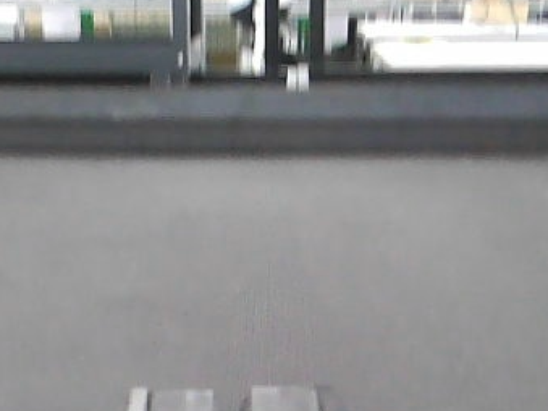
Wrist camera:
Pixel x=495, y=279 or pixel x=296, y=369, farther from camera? pixel x=495, y=279
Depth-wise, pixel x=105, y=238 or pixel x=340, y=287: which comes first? pixel x=340, y=287
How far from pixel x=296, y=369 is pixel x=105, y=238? about 11.0 inches
